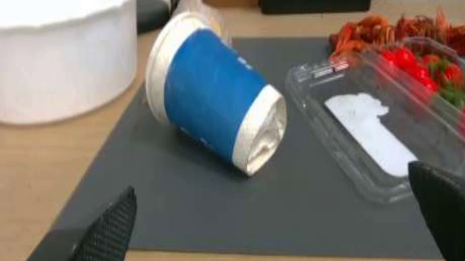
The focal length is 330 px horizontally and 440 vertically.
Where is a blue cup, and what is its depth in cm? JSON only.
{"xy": [215, 102], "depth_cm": 27.5}
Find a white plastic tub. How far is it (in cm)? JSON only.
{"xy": [33, 46], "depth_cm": 31.8}
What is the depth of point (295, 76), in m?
0.399
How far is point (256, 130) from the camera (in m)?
0.265
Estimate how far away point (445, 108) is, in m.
0.307
